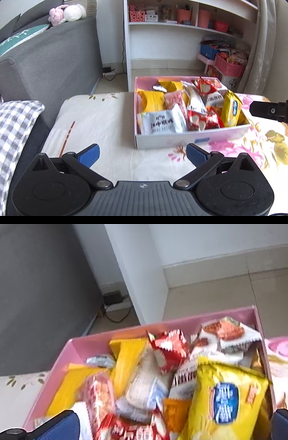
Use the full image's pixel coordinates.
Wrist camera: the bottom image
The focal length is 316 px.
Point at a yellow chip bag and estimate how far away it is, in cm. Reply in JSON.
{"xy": [221, 407], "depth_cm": 23.1}
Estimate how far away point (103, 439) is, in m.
0.252
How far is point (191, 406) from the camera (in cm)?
24.2
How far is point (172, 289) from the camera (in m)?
1.237
